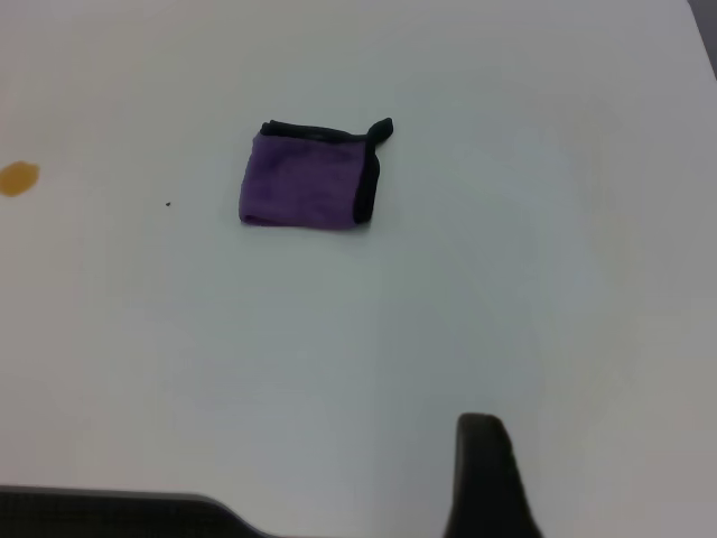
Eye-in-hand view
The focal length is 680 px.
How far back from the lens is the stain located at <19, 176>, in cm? Approximately 60.0 cm.
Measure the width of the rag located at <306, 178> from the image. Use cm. About 11.5 cm.
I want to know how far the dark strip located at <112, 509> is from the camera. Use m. Roughly 0.449 m from the viewpoint.
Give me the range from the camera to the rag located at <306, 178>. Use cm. The camera is 57.6 cm from the rag located at <306, 178>.
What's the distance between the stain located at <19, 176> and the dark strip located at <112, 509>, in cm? approx 31.3 cm
